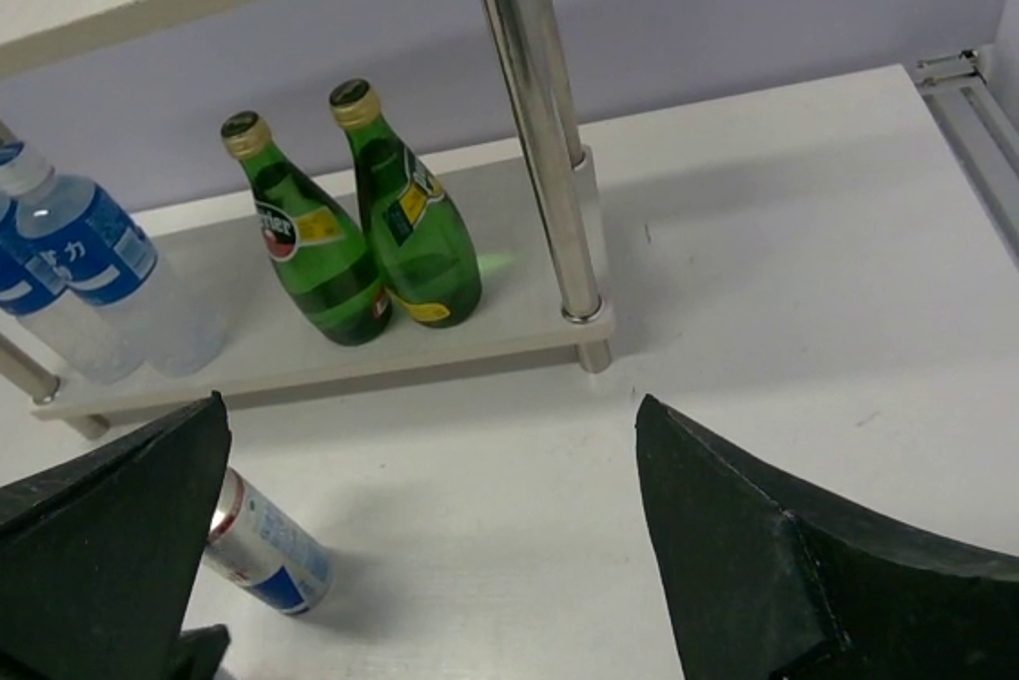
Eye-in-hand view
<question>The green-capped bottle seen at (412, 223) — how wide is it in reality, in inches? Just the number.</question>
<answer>2</answer>
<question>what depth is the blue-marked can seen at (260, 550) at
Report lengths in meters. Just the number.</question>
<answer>0.42</answer>
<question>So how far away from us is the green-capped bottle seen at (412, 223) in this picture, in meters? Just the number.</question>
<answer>0.45</answer>
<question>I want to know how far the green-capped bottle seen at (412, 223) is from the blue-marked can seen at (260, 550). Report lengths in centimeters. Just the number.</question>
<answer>22</answer>
